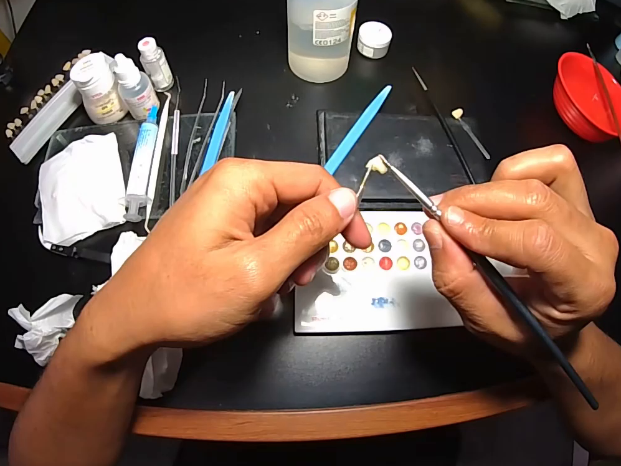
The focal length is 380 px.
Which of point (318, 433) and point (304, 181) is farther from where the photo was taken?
point (318, 433)

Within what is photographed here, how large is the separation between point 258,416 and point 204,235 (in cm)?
16.8

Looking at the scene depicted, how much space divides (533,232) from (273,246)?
0.107 metres

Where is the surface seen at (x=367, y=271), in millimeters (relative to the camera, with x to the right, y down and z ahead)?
(43, 29, 284)

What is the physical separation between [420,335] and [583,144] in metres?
0.294

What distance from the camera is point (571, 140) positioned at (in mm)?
341

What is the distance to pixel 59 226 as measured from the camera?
0.929 ft

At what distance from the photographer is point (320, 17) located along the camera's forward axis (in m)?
0.269

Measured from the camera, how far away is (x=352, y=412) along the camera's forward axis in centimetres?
25.7

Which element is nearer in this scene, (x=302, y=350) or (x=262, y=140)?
(x=302, y=350)

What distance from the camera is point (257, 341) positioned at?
10.46 inches

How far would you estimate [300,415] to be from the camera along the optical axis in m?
0.257

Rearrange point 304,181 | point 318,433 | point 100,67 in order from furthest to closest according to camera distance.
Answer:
point 100,67, point 318,433, point 304,181

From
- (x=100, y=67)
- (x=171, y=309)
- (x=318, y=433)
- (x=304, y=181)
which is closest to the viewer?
(x=171, y=309)

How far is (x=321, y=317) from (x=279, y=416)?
8.0 cm

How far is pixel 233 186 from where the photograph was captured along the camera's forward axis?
0.162 m

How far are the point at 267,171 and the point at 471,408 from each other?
0.235 meters

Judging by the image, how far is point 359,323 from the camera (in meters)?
0.272

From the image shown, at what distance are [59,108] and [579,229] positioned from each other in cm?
44.7

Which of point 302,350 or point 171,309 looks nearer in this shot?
point 171,309

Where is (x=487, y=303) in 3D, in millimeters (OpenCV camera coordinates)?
(86, 34, 169)

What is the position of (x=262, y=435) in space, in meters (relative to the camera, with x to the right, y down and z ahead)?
(-0.034, 0.147, 0.249)

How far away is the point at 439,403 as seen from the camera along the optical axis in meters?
0.259
